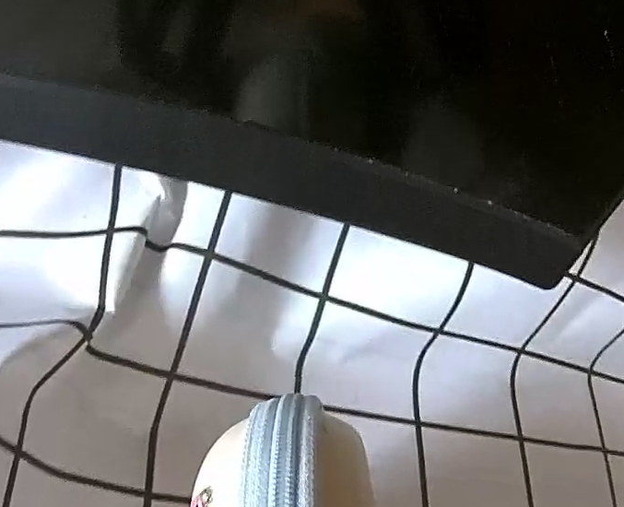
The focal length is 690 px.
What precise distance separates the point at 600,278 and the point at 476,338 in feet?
0.210

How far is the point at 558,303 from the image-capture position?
0.264 metres

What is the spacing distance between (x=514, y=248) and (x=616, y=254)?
0.137 metres

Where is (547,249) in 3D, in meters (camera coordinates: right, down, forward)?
(0.056, -0.002, 0.160)

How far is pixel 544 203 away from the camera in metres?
0.151

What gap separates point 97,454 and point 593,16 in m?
0.161

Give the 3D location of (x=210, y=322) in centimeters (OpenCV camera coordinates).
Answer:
(-3.2, 2.1, 21.3)

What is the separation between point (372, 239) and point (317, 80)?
0.361 feet

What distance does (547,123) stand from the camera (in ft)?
0.451

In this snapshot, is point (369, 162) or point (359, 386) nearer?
point (369, 162)

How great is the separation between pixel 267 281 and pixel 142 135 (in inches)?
3.79

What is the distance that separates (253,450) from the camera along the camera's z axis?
121 mm

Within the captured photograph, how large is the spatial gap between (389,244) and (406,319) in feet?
0.093

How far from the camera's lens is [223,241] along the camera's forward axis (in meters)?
0.212

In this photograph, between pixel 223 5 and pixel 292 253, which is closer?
pixel 223 5

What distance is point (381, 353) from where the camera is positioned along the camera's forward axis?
244mm

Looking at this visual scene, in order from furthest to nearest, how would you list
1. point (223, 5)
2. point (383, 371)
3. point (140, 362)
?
point (383, 371)
point (140, 362)
point (223, 5)

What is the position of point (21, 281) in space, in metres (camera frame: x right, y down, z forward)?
(-0.081, 0.006, 0.182)

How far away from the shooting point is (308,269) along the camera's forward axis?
0.229m

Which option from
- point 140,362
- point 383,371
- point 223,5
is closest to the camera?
point 223,5

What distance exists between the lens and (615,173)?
14.5 centimetres

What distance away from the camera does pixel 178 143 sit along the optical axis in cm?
13.6

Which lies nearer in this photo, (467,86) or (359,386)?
(467,86)
